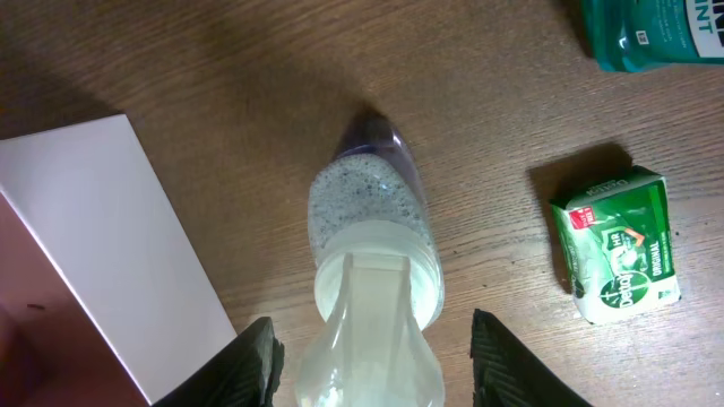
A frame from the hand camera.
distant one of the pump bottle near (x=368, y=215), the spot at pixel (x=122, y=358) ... the spot at pixel (x=122, y=358)
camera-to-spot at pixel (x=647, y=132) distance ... 21.1 cm
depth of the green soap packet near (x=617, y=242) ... 20.4 cm
